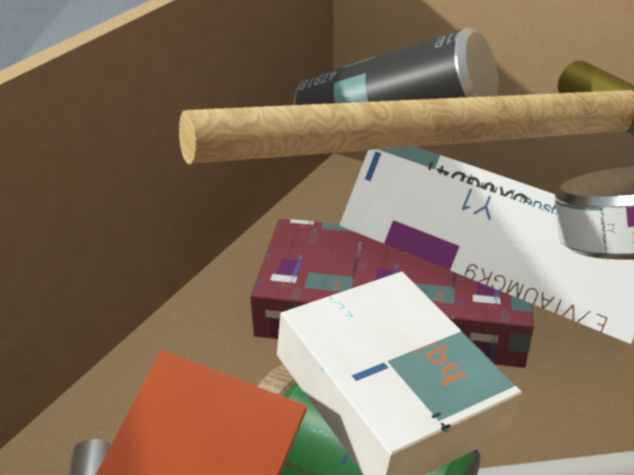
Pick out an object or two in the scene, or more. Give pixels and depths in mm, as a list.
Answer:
- hammer [422,120]: 395 mm
- box [494,237]: 508 mm

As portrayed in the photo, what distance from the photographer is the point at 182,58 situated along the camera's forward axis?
0.507 metres

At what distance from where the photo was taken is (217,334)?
55.0 cm

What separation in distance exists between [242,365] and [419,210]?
163 mm

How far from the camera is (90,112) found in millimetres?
450

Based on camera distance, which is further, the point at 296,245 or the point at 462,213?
the point at 296,245

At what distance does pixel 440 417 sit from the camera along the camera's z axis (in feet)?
1.032

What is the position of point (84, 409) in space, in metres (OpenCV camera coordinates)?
(-0.151, 0.112, 0.496)

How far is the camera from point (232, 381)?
33.1cm

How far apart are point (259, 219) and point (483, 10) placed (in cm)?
25.0

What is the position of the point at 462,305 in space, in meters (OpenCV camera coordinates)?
(0.097, 0.045, 0.512)

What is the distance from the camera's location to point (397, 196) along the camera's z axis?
535mm

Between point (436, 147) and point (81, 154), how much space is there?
339 millimetres

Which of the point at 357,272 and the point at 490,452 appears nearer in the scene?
the point at 490,452

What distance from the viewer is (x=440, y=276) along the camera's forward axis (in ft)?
1.761

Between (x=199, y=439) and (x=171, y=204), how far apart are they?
25.7 cm

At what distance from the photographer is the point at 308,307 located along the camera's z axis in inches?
14.14

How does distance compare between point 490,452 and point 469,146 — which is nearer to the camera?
point 490,452
